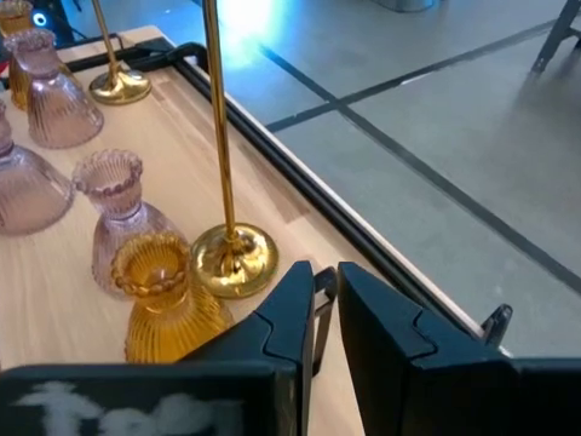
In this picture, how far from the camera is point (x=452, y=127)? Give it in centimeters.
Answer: Close to 216.0 cm.
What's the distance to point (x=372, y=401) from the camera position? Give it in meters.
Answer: It's roughly 0.078 m from the lens.
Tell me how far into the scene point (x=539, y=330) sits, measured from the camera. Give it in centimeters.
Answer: 138.4 cm or so.
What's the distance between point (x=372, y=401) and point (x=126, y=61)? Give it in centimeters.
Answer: I'd say 82.1 cm.
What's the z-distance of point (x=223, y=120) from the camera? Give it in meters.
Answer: About 0.205 m from the camera.
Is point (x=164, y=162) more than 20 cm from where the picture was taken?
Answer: yes
